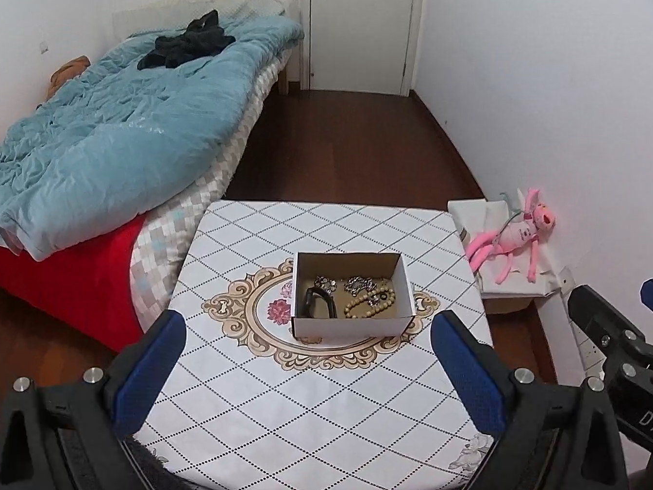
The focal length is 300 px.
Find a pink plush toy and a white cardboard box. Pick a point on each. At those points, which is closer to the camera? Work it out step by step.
Pink plush toy: pixel (537, 222), depth ≈ 78.8 cm
White cardboard box: pixel (337, 266), depth ≈ 50.6 cm
Comparison: 50.6 < 78.8
Closer: white cardboard box
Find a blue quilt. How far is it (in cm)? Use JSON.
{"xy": [124, 137], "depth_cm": 55.7}
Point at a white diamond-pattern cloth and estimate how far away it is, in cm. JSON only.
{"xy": [383, 430], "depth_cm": 34.0}
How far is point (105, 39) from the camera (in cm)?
181.5
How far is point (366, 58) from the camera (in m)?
2.122
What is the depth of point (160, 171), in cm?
56.8
